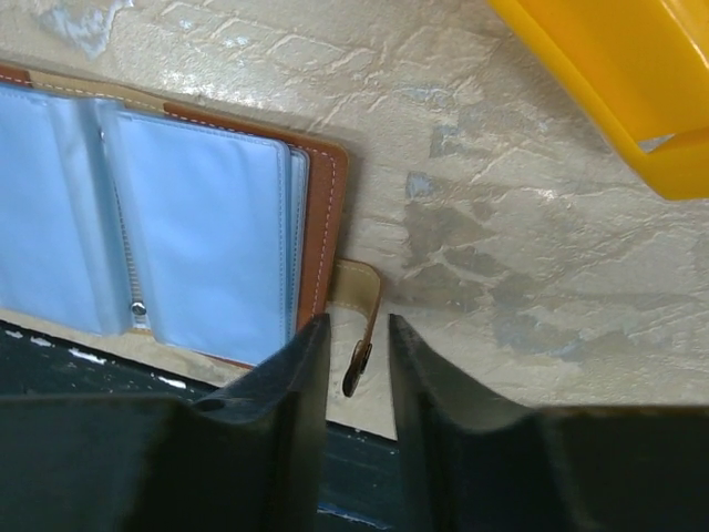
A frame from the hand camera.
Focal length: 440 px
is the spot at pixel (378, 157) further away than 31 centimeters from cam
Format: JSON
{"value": false}
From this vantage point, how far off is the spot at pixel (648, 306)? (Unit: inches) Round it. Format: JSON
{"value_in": 6}
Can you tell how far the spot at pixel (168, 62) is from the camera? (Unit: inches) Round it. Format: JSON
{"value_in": 5}
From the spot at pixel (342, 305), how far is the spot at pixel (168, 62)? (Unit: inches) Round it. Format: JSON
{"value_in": 4}
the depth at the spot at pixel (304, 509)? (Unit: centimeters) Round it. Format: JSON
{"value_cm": 8}
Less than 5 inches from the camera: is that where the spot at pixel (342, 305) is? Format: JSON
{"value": false}
